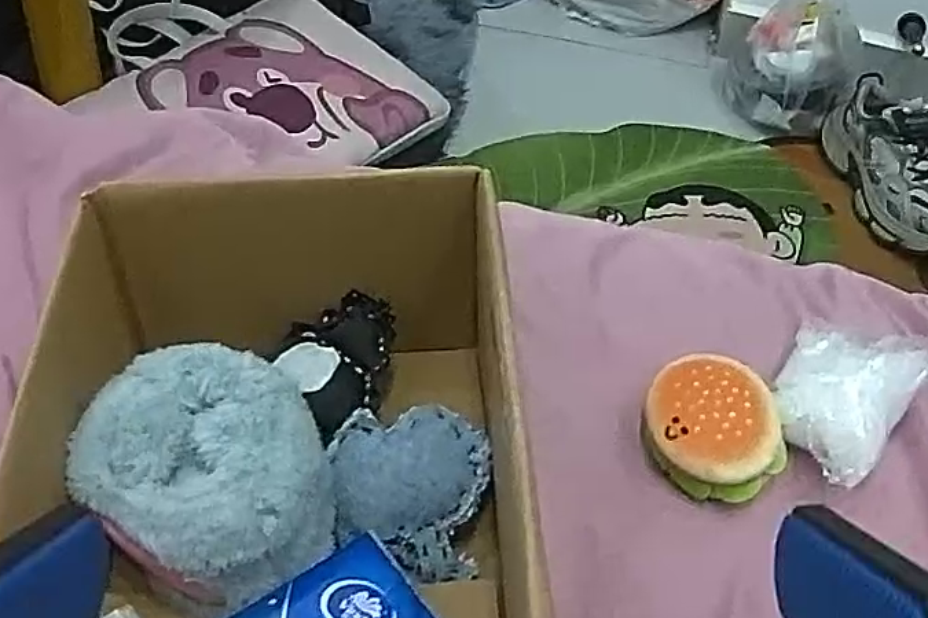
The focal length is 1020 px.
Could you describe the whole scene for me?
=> An open cardboard box sits on a pink cloth, with a fluffy blue-grey item, a denim heart, a black item and a blue packet inside. To its right are a plush burger with a smiley face and a clear plastic packet. Behind them are a bag with a pink cartoon bear, a green leaf-patterned mat, a plastic bag and a sneaker.
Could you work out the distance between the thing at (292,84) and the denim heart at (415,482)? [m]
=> 0.836
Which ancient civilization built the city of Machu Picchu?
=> The Inca
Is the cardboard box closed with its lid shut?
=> No, it's open.
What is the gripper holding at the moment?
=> The gripper isn't holding anything; its blue jaws are open and empty.
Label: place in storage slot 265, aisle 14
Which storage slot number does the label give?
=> Slot 265
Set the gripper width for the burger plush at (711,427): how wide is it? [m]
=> 0.053
